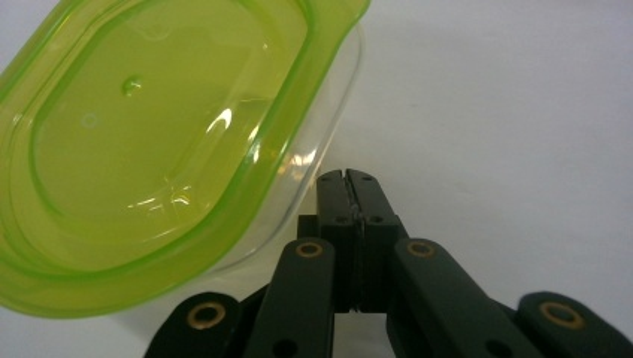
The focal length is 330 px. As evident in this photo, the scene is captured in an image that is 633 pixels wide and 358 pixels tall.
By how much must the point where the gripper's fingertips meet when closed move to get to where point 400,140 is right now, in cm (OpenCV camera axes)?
(3.2, -2.7, 4.2)

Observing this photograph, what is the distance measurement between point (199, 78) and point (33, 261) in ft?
0.39

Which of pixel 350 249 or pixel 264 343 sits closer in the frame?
pixel 264 343

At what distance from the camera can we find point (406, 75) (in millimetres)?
165

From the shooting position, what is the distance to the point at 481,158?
0.14 meters

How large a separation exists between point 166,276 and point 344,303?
8.1cm

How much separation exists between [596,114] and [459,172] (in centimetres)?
6.4

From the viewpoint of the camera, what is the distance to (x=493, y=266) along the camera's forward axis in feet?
0.42

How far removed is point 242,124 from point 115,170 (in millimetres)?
72

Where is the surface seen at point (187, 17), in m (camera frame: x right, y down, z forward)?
(-0.076, -0.097, 0.192)

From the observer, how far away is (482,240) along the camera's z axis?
0.13m

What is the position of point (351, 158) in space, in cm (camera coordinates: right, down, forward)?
(1.7, -1.0, 15.5)

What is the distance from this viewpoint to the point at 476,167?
143mm

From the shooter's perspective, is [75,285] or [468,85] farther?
[468,85]

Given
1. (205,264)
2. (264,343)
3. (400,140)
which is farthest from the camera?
(400,140)

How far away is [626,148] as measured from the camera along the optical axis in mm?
133

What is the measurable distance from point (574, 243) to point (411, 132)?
0.08 metres

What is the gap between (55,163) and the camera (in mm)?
176

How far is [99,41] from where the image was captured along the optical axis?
20.3 centimetres

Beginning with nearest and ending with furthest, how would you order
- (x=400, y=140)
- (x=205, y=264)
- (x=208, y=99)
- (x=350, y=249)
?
(x=350, y=249)
(x=205, y=264)
(x=400, y=140)
(x=208, y=99)

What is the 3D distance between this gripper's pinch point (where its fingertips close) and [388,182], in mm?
45

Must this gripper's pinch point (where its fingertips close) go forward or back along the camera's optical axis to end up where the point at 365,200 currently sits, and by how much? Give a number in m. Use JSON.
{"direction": "back", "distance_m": 0.023}

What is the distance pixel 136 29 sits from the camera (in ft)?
0.65

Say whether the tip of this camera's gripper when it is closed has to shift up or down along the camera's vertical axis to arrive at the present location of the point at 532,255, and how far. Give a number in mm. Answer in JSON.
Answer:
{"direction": "down", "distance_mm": 22}

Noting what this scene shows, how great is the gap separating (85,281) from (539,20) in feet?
0.80

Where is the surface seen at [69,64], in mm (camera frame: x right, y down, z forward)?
(-154, -72, 202)

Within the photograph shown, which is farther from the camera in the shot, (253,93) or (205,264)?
(253,93)
